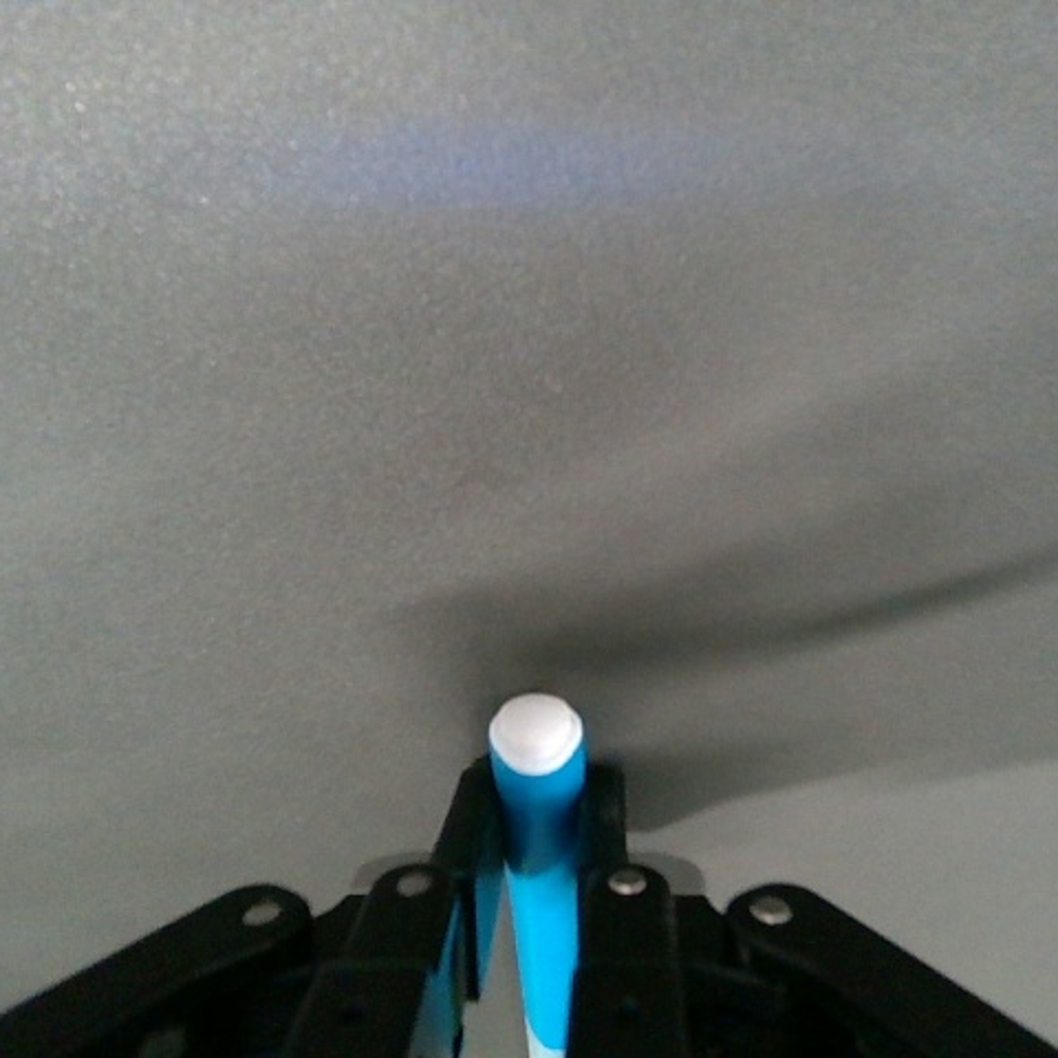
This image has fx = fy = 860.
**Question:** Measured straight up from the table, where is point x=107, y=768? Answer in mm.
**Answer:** It's 0 millimeters up.

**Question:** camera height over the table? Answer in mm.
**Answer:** The camera is at 97 millimeters.

